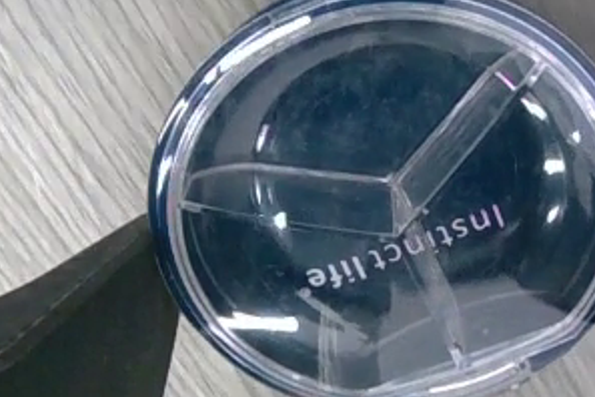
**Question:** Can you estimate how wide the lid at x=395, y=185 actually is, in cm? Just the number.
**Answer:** 7.1

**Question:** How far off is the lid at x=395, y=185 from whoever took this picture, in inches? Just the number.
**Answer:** 5.2

